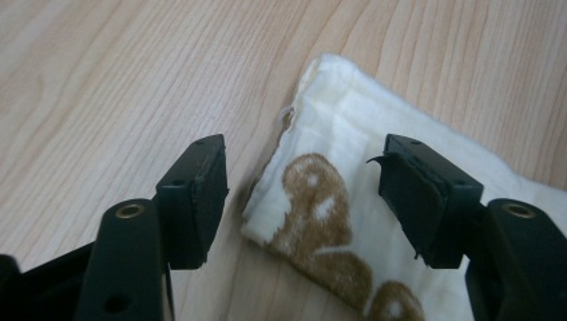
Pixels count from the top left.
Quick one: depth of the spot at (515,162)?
12.3cm
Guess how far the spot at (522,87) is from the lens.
13.5cm
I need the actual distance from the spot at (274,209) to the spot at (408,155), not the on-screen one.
5.3cm
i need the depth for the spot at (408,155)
8.6cm
